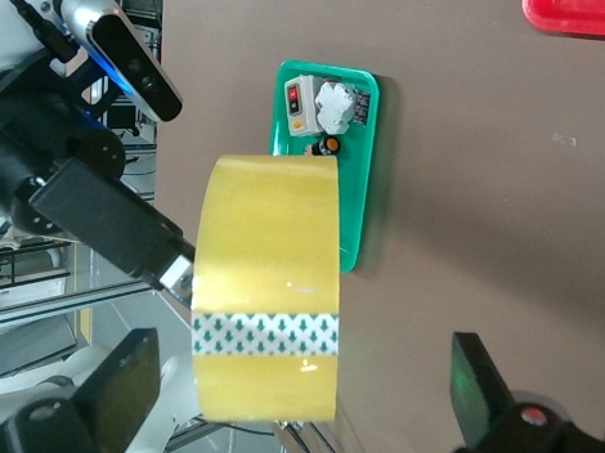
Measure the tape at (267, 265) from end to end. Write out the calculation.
True size ≈ 10.2 cm
Opposite edges: (265, 157), (265, 420)
Apparent size = 420 − 157 = 263 px
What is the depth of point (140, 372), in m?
0.136
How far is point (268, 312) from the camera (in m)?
0.169
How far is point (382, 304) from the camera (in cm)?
80.8
